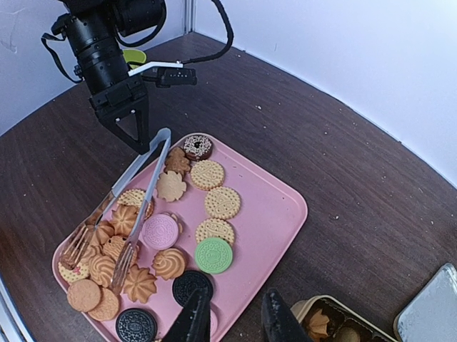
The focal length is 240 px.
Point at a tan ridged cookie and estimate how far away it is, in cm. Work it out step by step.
Position in the image: (207, 172)
Endpoints: (191, 175), (224, 175)
Size in the image = 224 − 191 = 33 px
Actual size ≈ 4.7 cm
Depth = focal length × actual size / size in the image = 240 × 4.7 / 33 = 34.2 cm
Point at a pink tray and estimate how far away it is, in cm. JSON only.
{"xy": [268, 221], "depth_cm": 31.7}
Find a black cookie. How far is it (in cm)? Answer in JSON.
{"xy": [193, 279], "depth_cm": 25.0}
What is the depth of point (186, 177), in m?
0.341
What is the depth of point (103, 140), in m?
0.369
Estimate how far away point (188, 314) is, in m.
0.070
